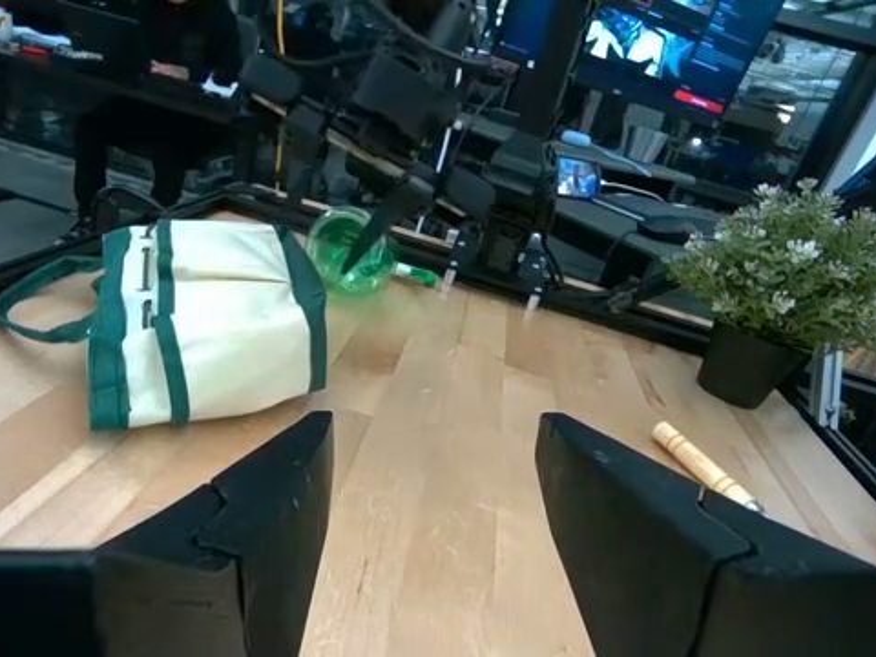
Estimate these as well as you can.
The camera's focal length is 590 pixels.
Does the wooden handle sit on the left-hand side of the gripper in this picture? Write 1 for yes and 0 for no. 0
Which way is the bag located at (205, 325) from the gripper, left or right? Left
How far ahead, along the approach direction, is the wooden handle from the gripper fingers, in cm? About 30.4 centimetres
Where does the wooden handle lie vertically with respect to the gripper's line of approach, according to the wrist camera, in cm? 19.9 centimetres down
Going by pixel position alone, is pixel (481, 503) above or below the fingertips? Below
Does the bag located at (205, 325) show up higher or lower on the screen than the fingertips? Higher
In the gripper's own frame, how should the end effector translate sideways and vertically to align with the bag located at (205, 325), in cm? 11.5 centimetres left / 6.0 centimetres down
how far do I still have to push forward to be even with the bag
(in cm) About 23.6 centimetres
